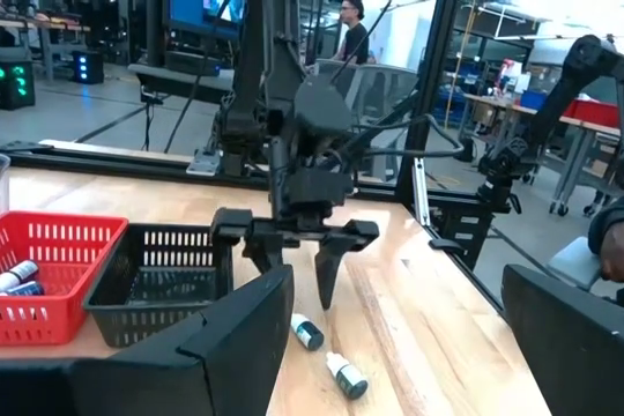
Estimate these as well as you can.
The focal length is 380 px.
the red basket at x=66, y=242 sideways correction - 335 millimetres to the left.
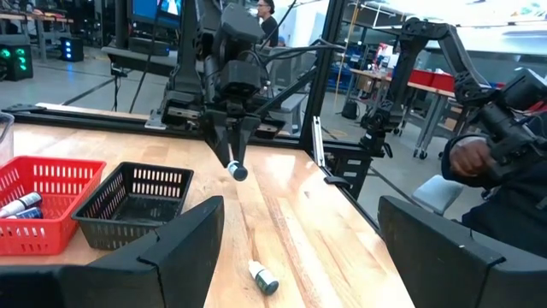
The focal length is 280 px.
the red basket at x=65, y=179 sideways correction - 324 millimetres to the left.
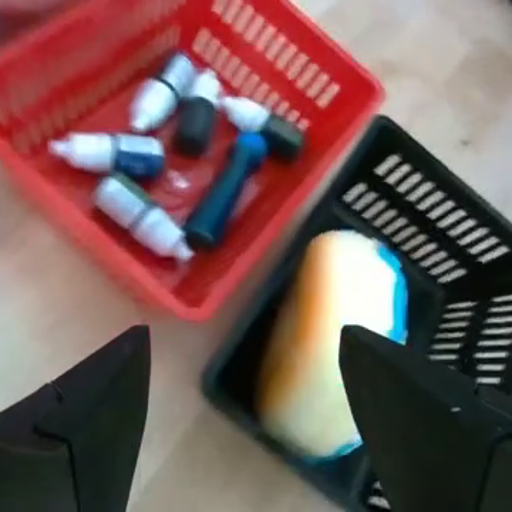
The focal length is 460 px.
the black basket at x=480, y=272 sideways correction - 131 millimetres to the right.
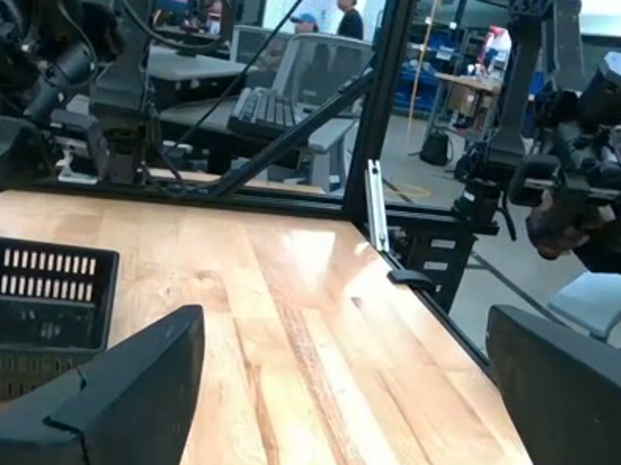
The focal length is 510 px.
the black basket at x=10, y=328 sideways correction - 243 millimetres to the left.
